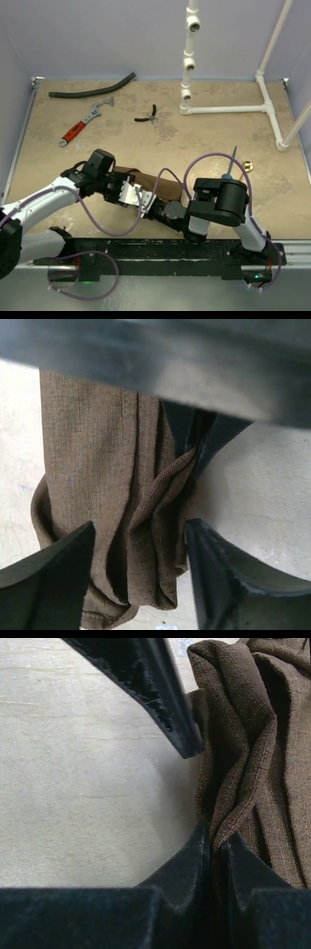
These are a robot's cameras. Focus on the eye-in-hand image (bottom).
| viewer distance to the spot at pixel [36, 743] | 0.172 meters |
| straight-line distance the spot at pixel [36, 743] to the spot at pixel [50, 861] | 0.059 meters |
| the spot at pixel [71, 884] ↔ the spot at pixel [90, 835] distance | 0.021 meters |
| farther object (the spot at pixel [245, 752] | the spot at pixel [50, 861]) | the spot at pixel [50, 861] |
